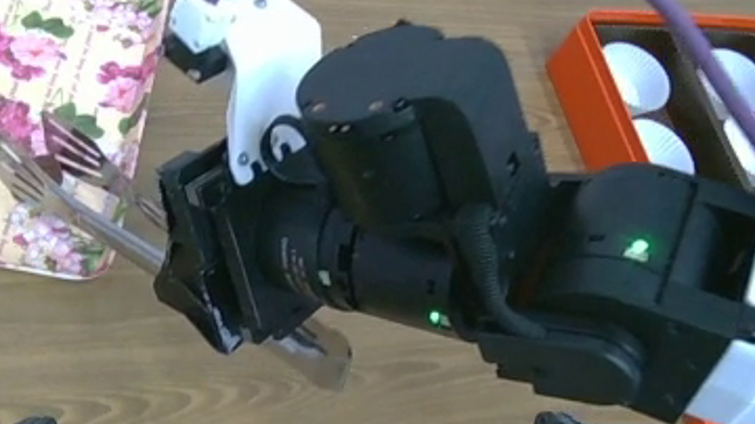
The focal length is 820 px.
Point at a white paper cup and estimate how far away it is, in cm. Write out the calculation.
Position in the image: (638, 76)
Edge pixels: (627, 43), (653, 110)
Size in the image = sqrt((653 - 627)^2 + (110 - 43)^2) = 72 px
Real size ≈ 6.5 cm
Distance = focal length * real size / size in the image = 820 * 6.5 / 72 = 74.0 cm
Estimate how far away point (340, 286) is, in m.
0.340
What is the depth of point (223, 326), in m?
0.400
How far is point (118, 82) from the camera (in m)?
0.584
